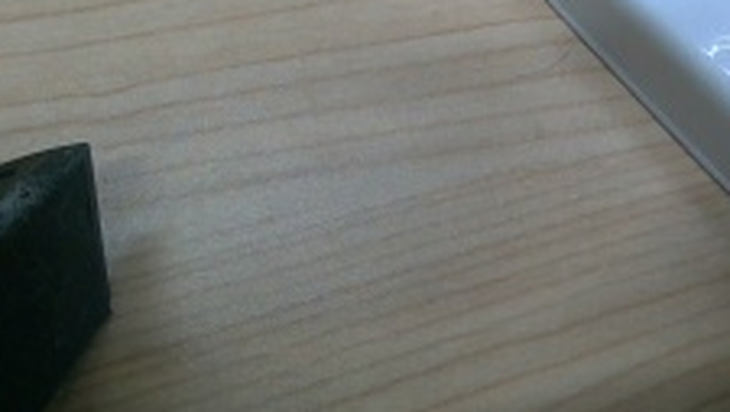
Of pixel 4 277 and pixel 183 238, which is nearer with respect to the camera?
pixel 4 277

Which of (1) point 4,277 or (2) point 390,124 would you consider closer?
(1) point 4,277

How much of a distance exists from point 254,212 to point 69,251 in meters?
0.030

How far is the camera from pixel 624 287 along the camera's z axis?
3.89 inches

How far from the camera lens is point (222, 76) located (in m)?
0.112

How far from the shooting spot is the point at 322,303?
9.9 centimetres

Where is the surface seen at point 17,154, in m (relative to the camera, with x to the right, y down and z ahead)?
(-0.053, -0.008, 0.108)

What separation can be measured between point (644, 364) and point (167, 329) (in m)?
0.065

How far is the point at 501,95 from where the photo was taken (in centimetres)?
11.0

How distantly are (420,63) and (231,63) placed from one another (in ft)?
0.100

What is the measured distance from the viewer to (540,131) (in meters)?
0.107

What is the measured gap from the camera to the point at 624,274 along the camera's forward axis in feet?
0.326

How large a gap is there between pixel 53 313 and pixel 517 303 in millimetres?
59

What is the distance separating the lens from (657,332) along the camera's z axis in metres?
0.096

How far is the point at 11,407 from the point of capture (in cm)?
7.2

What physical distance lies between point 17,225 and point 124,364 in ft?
0.105

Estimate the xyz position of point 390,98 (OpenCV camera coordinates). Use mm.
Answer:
(4, -17, 110)

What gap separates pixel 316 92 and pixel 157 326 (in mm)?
42

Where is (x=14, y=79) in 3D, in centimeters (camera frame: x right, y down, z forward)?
(-5.6, -2.0, 11.3)

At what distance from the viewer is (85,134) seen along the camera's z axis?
109mm
